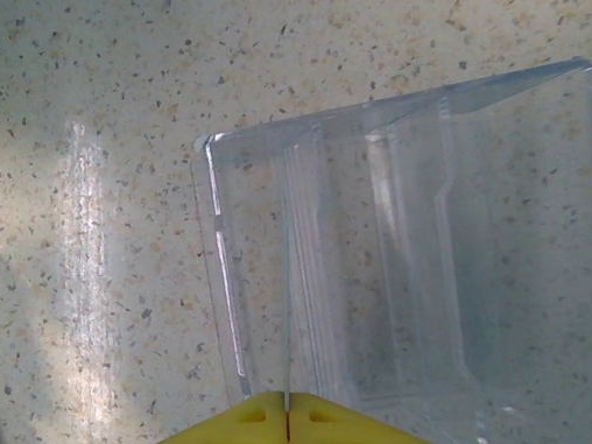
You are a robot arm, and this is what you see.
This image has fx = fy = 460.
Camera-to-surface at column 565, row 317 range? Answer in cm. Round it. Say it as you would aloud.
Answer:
seventeen centimetres
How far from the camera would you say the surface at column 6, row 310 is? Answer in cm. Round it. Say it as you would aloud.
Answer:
nineteen centimetres
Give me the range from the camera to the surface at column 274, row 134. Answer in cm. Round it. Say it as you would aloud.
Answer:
eighteen centimetres
